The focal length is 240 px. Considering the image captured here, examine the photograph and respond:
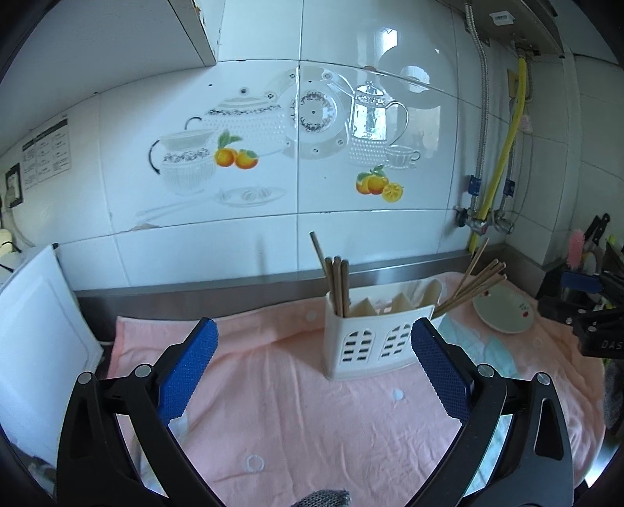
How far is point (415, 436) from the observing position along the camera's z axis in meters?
0.245

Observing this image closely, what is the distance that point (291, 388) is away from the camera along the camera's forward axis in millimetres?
330

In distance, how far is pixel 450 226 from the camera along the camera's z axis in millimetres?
492

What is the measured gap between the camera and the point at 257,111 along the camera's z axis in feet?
0.977

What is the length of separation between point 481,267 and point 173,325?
75.3cm

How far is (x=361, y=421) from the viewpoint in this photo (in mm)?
279

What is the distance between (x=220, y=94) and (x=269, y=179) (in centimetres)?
15.4

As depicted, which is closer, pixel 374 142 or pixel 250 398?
pixel 250 398

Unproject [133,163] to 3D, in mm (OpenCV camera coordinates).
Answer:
(-277, -136, 272)

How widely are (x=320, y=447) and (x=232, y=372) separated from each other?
188 mm

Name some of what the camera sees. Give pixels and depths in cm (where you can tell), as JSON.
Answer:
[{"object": "white board", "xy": [35, 351]}, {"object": "pink towel", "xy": [273, 410], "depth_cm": 29.3}, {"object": "white slotted utensil caddy", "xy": [374, 343], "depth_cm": 31.7}, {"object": "small white plate", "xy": [503, 312], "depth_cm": 45.3}]

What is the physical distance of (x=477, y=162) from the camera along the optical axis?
0.397 metres

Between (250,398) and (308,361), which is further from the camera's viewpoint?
(308,361)

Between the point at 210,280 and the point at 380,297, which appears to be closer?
the point at 380,297

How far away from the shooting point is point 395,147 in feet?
1.236

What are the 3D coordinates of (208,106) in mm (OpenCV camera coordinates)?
(-152, -208, 273)

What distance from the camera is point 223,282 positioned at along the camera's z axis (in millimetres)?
394

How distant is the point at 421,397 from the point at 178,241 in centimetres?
47.0
